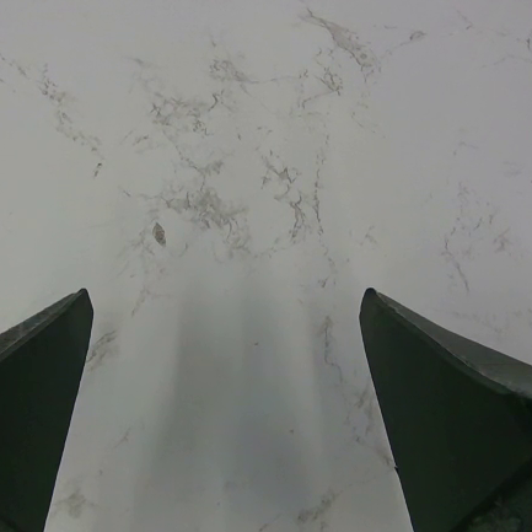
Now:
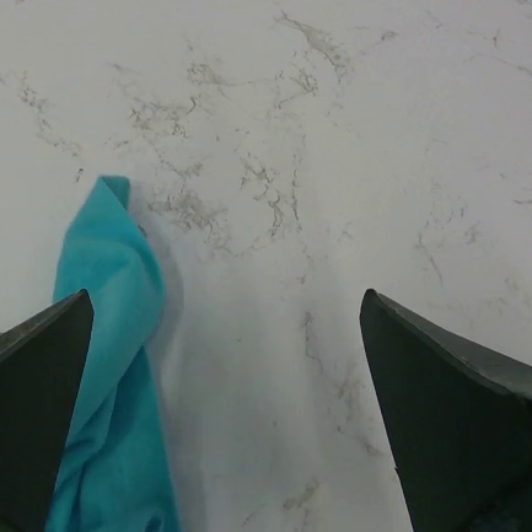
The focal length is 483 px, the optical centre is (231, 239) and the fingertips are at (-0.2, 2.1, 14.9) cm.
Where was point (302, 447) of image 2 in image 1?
[319, 457]
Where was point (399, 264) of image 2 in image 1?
[424, 271]
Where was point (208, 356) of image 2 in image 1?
[223, 361]
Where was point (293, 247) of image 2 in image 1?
[314, 249]
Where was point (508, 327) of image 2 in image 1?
out of view
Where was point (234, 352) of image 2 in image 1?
[250, 356]
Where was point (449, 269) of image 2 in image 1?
[475, 277]
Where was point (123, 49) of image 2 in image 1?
[145, 44]
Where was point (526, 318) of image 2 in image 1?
out of view
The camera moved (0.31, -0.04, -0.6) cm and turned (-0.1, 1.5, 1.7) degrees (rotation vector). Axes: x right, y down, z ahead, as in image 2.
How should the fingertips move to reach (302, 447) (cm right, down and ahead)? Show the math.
Same point in image 1: (319, 457)
Lens distortion: small
With the camera's turn undone = (319, 457) rotated by (0.1, -1.5, -1.7) degrees = (312, 452)
Disparity in x = 312 − 302 = 10 px
Pixels from centre = 312 − 231 = 81 px
Depth = (focal length × move right − pixels from centre × move ahead) ÷ disparity = (483 × 0.31 − 81 × (-0.6)) ÷ 10 = (149.73 − (-48.6)) ÷ 10 = 198.33 ÷ 10 = 19.8 cm
Right of the camera = (x − centre x) × depth ÷ focal length = (302 − 231) × 19.8 ÷ 483 = 2.9 cm
Down from the camera = (y − centre y) × depth ÷ focal length = (447 − 239) × 19.8 ÷ 483 = 8.5 cm
From the fingertips = (right, down, depth) − fingertips = (2.9, 8.5, 19.8) − (-0.2, 2.1, 14.9) = (3.1, 6.4, 4.9) cm
Between the fingers? no
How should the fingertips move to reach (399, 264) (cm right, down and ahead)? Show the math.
Same point in image 1: (424, 271)
Lens distortion: small
With the camera's turn undone = (424, 271) rotated by (0.1, -1.5, -1.7) degrees = (410, 264)
Disparity in x = 410 − 399 = 11 px
Pixels from centre = 410 − 231 = 179 px
Depth = (focal length × move right − pixels from centre × move ahead) ÷ disparity = (483 × 0.31 − 179 × (-0.6)) ÷ 11 = (149.73 − (-107.4)) ÷ 11 = 257.13 ÷ 11 = 23.4 cm
Right of the camera = (x − centre x) × depth ÷ focal length = (399 − 231) × 23.4 ÷ 483 = 8.1 cm
Down from the camera = (y − centre y) × depth ÷ focal length = (264 − 239) × 23.4 ÷ 483 = 1.2 cm
From the fingertips = (right, down, depth) − fingertips = (8.1, 1.2, 23.4) − (-0.2, 2.1, 14.9) = (8.3, -0.9, 8.5) cm
Between the fingers? no
